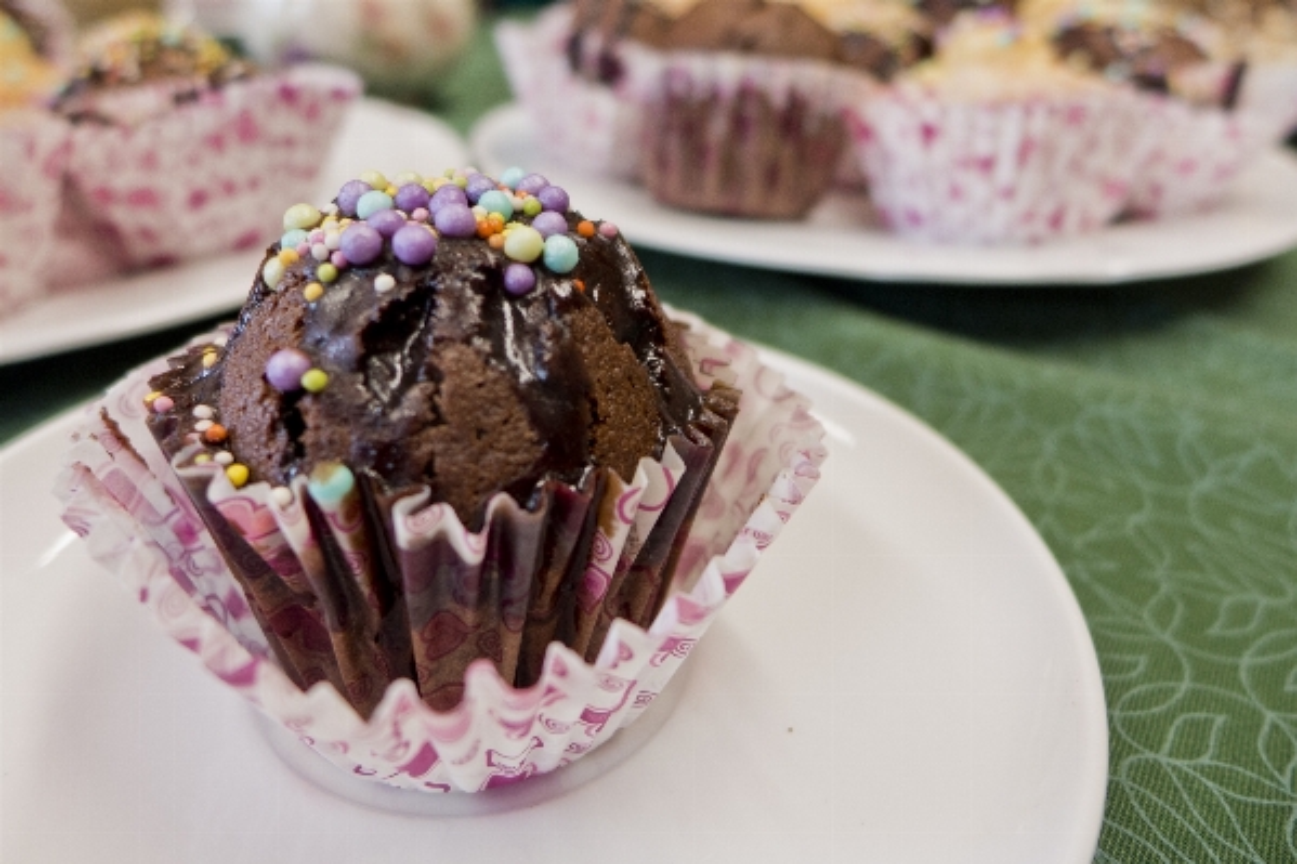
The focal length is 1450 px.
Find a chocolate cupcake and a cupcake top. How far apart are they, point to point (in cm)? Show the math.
Chocolate cupcake: at (442, 483), depth ≈ 15.7 cm
Cupcake top: at (440, 347), depth ≈ 15.8 cm
Gap across the image ≈ 1.5 cm
Depth gap = 15.8 − 15.7 = 0.1 cm
Total distance = √(gap across the image² + depth gap²) = √(1.5² + 0.1²) = 1.5 cm
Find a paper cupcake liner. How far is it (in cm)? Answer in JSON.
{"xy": [492, 707], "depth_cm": 14.8}
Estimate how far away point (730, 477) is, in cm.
19.3
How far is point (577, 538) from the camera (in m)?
0.160
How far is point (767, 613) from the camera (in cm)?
18.9
